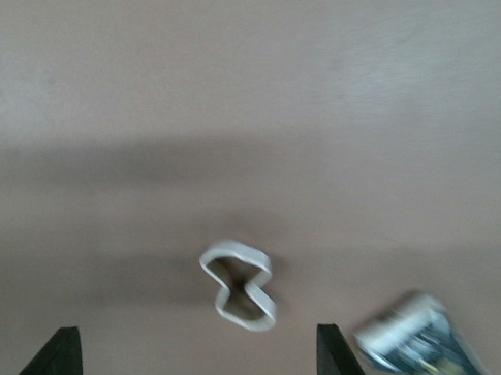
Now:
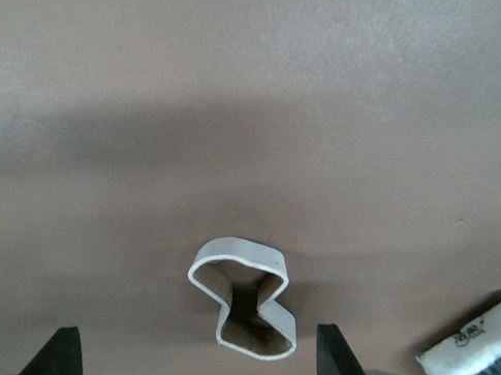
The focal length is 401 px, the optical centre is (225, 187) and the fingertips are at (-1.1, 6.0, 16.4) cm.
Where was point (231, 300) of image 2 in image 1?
[230, 285]
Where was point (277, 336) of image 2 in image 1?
[262, 313]
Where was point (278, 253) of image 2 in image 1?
[265, 253]
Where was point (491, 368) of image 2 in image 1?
[404, 341]
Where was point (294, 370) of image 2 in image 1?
[273, 340]
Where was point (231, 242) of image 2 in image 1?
[232, 240]
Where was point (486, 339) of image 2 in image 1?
[401, 322]
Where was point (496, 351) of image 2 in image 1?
[408, 330]
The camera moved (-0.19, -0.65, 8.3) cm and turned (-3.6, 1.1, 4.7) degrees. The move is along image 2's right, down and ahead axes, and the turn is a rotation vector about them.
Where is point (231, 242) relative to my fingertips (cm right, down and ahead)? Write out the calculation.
In image 1: (232, 240)
Lens distortion: small
Corrected for the turn = (232, 240) rotated by (3.6, -1.1, -4.7) degrees = (228, 214)
Disparity in y = 214 - 242 = -28 px
Pixels from centre = 214 - 187 = 27 px
Depth = (focal length * move down - pixels from centre * move ahead) / disparity = (401 * (-0.65) - 27 * 8.3) / (-28) = (-260.65 - 224.1) / (-28) = -484.75 / (-28) = 17.3 cm
Right of the camera = (x - centre x) * depth / focal length = (231 - 225) * 17.3 / 401 = 0.3 cm
Down from the camera = (y - centre y) * depth / focal length = (242 - 187) * 17.3 / 401 = 2.4 cm
Offset = (right, down, depth) - fingertips = (0.3, 2.4, 17.3) - (-1.1, 6.0, 16.4) = (1.4, -3.6, 0.9) cm
Between the fingers? no
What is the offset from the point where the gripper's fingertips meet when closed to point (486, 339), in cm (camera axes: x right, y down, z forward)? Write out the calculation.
In image 1: (401, 322)
Lens distortion: small
Corrected for the turn = (401, 322) rotated by (3.6, -1.1, -4.7) degrees = (398, 279)
Disparity in x = 398 - 486 = -88 px
Pixels from centre = 398 - 225 = 173 px
Depth = (focal length * move right - pixels from centre * move ahead) / disparity = (401 * (-0.19) - 173 * 8.3) / (-88) = (-76.19 - 1435.9) / (-88) = -1512.09 / (-88) = 17.2 cm
Right of the camera = (x - centre x) * depth / focal length = (486 - 225) * 17.2 / 401 = 11.2 cm
Down from the camera = (y - centre y) * depth / focal length = (339 - 187) * 17.2 / 401 = 6.5 cm
Offset = (right, down, depth) - fingertips = (11.2, 6.5, 17.2) - (-1.1, 6.0, 16.4) = (12.3, 0.5, 0.8) cm
Between the fingers? no
